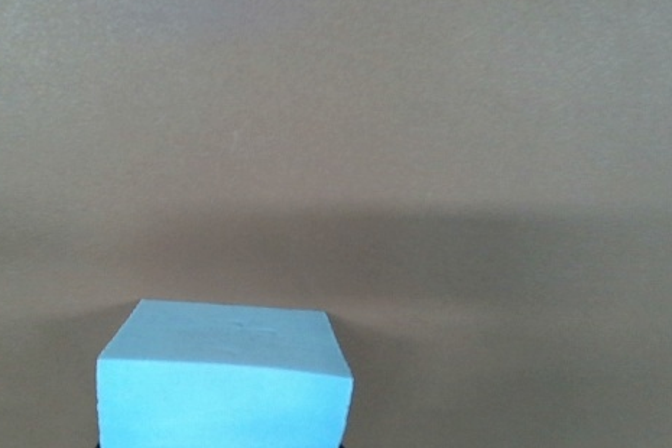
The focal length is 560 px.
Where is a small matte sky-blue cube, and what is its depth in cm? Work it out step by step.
Position in the image: (210, 389)
Edges: (97, 387), (351, 387)
Apparent size = 351 - 97 = 254 px
True size: about 6.0 cm
Distance = focal length * true size / apparent size = 560 * 6.0 / 254 = 13.2 cm
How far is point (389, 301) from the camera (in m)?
0.188
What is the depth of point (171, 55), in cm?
16.9
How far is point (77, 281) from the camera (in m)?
0.184
